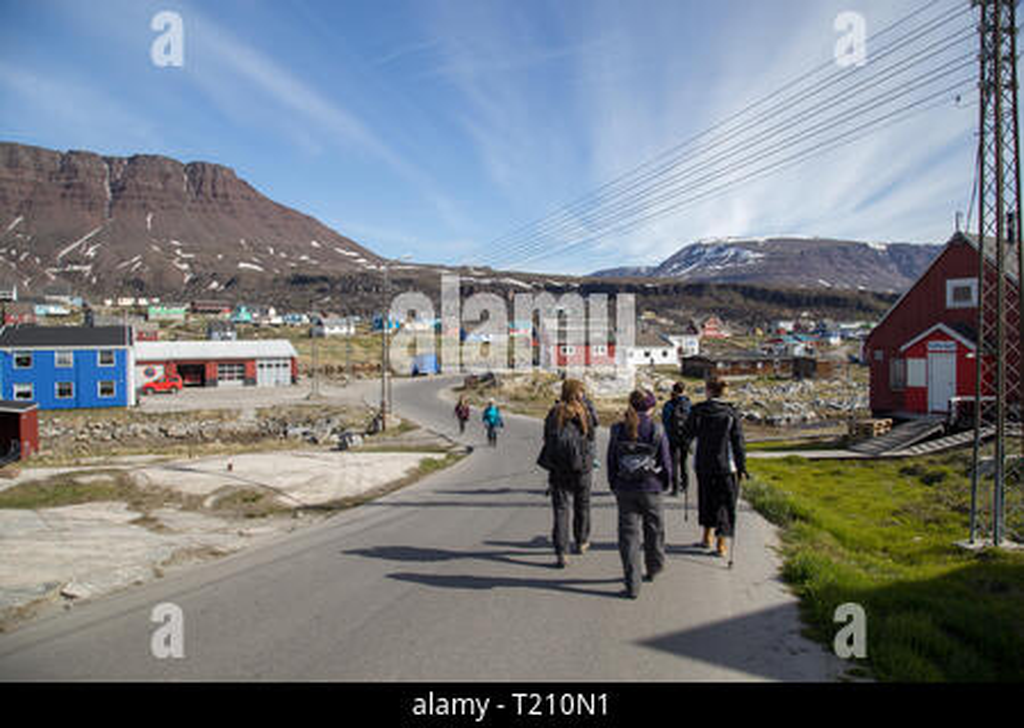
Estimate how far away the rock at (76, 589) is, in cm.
604.3
